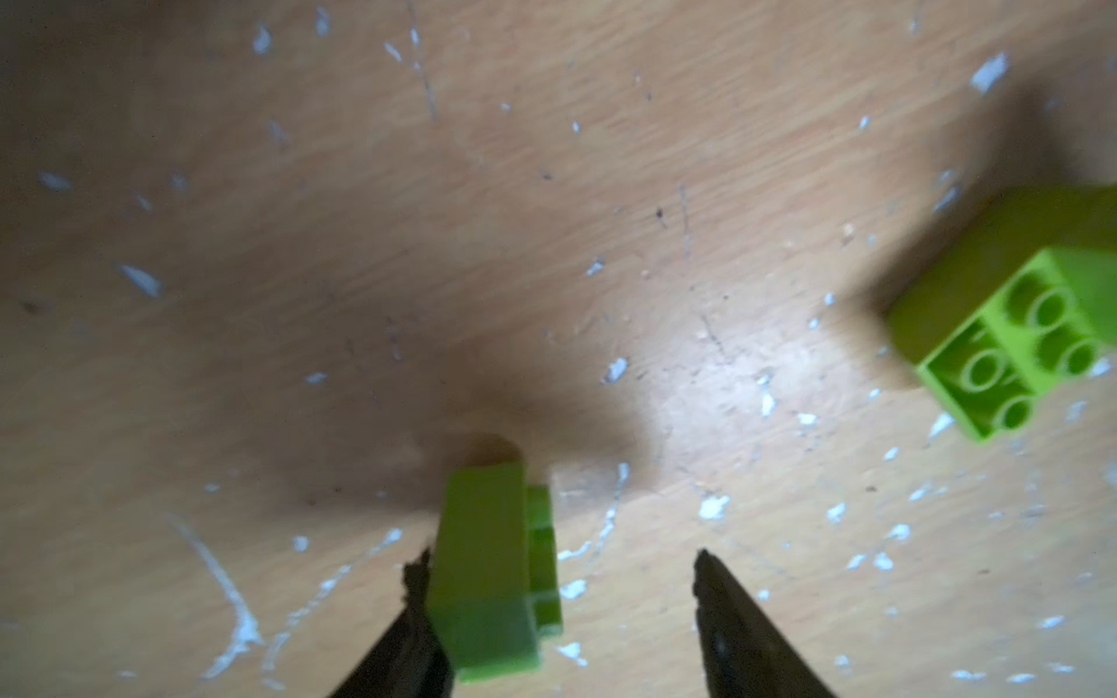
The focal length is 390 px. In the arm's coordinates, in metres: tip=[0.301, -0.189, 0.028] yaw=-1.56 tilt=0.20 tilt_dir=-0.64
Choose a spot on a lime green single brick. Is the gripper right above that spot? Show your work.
Lime green single brick: pixel (483, 575)
Where the gripper would land: (564, 518)
Offset right in the picture ≈ -0.019 m
Offset up in the picture ≈ 0.017 m (as if seen from straight overhead; perspective puts the point's pixel below the landing spot)
Picture right, in the arm's axes = (cos(yaw), sin(yaw)) = (cos(-1.56), sin(-1.56)) = (0.011, -1.000)
Picture up, in the arm's axes = (-sin(yaw), cos(yaw)) = (1.000, 0.011)
Move = offset right · picture right + offset up · picture up = -0.019 · (0.011, -1.000) + 0.017 · (1.000, 0.011) = (0.017, 0.019) m
Goal = tip + move = (0.301, -0.189) + (0.017, 0.019) = (0.318, -0.170) m
Distance to move = √(0.017² + 0.019²) = 0.025 m
Lined up (within 0.02 m)? 0.025 ≥ 0.02, so no
